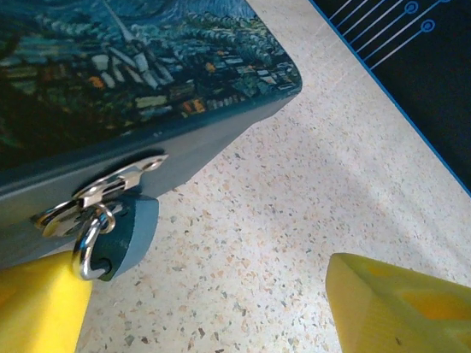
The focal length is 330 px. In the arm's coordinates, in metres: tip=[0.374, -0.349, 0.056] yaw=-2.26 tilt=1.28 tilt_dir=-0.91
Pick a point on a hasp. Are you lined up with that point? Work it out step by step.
Hasp: at (114, 183)
Going straight down, the gripper lands at: (139, 307)
Gap right in the picture ≈ -0.036 m
Gap up in the picture ≈ 0.004 m
Picture right, in the arm's axes = (cos(yaw), sin(yaw)) = (cos(-2.26), sin(-2.26)) = (-0.636, -0.772)
Picture up, in the arm's axes = (-sin(yaw), cos(yaw)) = (0.772, -0.636)
Move = gap right × picture right + gap up × picture up = -0.036 × (-0.636, -0.772) + 0.004 × (0.772, -0.636) = (0.026, 0.025) m
New position = tip + move = (0.374, -0.349) + (0.026, 0.025) = (0.400, -0.324) m
Distance to move = √(0.026² + 0.025²) = 0.036 m
Lined up (within 0.02 m)? 0.036 ≥ 0.02, so no
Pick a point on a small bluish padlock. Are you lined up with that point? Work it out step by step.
Small bluish padlock: at (125, 229)
Going straight down, the gripper lands at: (139, 307)
Gap right in the picture ≈ -0.023 m
Gap up in the picture ≈ 0.009 m
Picture right, in the arm's axes = (cos(yaw), sin(yaw)) = (cos(-2.26), sin(-2.26)) = (-0.636, -0.772)
Picture up, in the arm's axes = (-sin(yaw), cos(yaw)) = (0.772, -0.636)
Move = gap right × picture right + gap up × picture up = -0.023 × (-0.636, -0.772) + 0.009 × (0.772, -0.636) = (0.022, 0.012) m
New position = tip + move = (0.374, -0.349) + (0.022, 0.012) = (0.396, -0.337) m
Distance to move = √(0.022² + 0.012²) = 0.025 m
Lined up (within 0.02 m)? 0.025 ≥ 0.02, so no
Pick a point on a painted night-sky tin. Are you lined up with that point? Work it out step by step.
Painted night-sky tin: at (102, 55)
Going straight down, the gripper lands at: (139, 307)
Gap right in the picture ≈ -0.049 m
Gap up in the picture ≈ 0.020 m
Picture right, in the arm's axes = (cos(yaw), sin(yaw)) = (cos(-2.26), sin(-2.26)) = (-0.636, -0.772)
Picture up, in the arm's axes = (-sin(yaw), cos(yaw)) = (0.772, -0.636)
Move = gap right × picture right + gap up × picture up = -0.049 × (-0.636, -0.772) + 0.020 × (0.772, -0.636) = (0.047, 0.025) m
New position = tip + move = (0.374, -0.349) + (0.047, 0.025) = (0.421, -0.324) m
Distance to move = √(0.047² + 0.025²) = 0.053 m
Lined up (within 0.02 m)? 0.053 ≥ 0.02, so no
